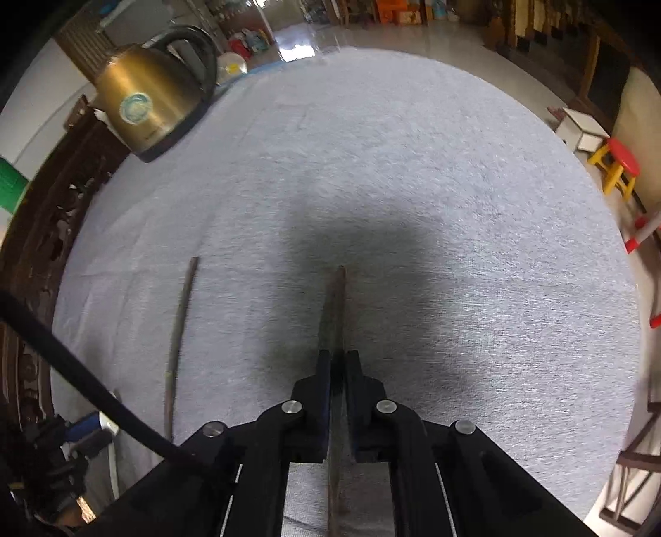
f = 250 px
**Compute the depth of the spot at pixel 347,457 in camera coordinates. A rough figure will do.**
0.11 m

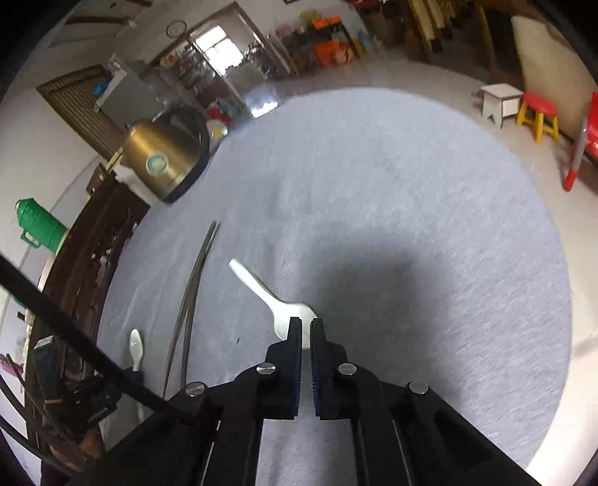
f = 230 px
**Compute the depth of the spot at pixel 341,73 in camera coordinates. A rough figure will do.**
2.29 m

